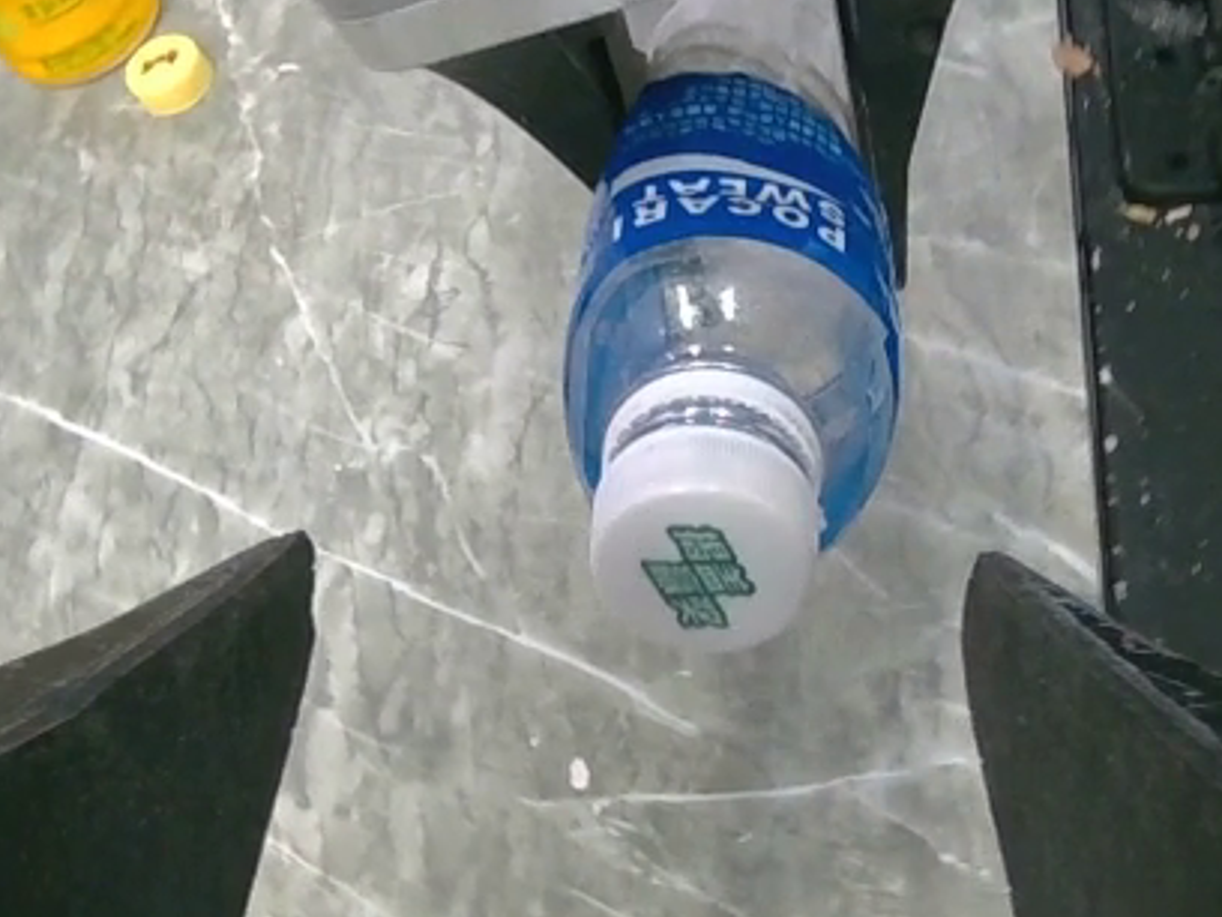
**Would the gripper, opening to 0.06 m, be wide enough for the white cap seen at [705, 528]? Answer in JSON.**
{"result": true}

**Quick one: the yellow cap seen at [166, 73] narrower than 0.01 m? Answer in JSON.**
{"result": false}

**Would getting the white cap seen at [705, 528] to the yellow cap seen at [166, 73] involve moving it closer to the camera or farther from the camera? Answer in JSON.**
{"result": "farther"}

